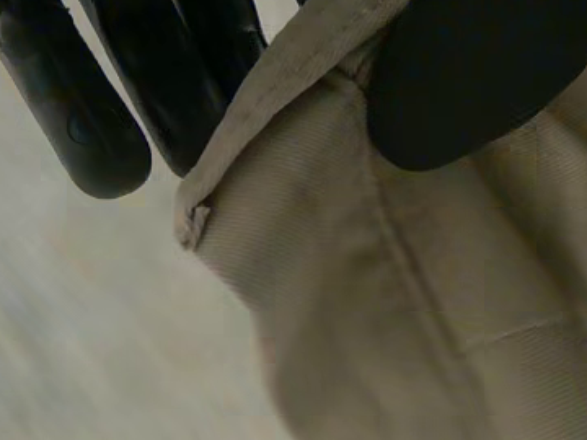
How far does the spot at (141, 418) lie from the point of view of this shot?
About 66.7 centimeters
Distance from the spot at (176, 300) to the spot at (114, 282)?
About 6.7 centimeters
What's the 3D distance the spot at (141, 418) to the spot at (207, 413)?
About 6.9 centimeters
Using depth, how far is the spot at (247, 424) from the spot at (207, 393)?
About 5.2 centimeters
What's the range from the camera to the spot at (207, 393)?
About 67.3 centimeters
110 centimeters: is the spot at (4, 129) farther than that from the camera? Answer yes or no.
No
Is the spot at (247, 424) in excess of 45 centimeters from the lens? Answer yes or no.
Yes
